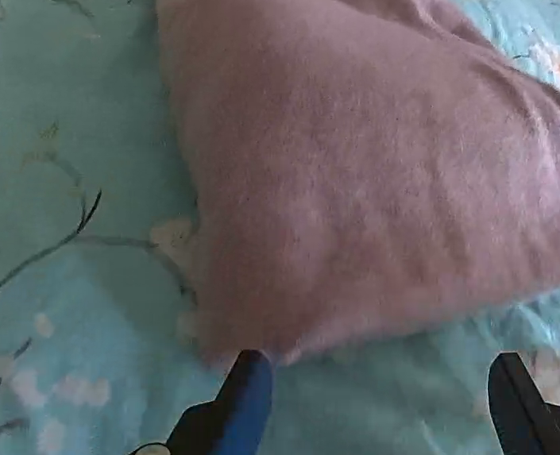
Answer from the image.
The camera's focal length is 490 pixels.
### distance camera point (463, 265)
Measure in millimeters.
approximately 178 mm

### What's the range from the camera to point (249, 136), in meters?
approximately 0.179 m

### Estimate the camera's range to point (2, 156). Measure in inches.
approximately 8.4 in

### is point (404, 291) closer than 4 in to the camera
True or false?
false

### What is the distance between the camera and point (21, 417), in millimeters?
approximately 136 mm

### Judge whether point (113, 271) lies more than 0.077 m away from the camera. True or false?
true

